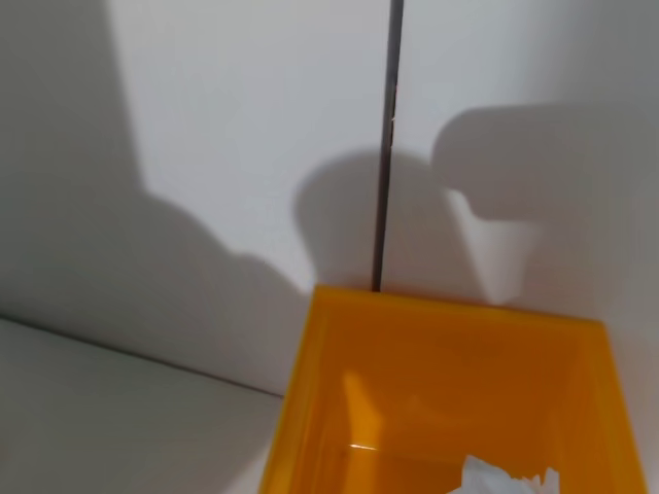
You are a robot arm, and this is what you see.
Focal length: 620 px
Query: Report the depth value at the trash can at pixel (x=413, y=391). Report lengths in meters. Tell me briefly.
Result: Depth: 0.345 meters.
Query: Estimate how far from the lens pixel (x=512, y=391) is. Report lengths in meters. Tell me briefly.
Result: Its depth is about 0.329 meters.
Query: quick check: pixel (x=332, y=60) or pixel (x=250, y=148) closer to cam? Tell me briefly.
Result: Pixel (x=332, y=60).
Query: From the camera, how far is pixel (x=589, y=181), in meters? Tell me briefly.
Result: I'd estimate 0.251 meters.
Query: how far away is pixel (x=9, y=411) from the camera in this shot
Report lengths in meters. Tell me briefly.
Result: Pixel (x=9, y=411) sits about 0.389 meters away.
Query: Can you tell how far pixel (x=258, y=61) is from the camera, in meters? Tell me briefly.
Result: I'd say 0.262 meters.
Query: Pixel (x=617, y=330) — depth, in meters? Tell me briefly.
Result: About 0.295 meters from the camera.
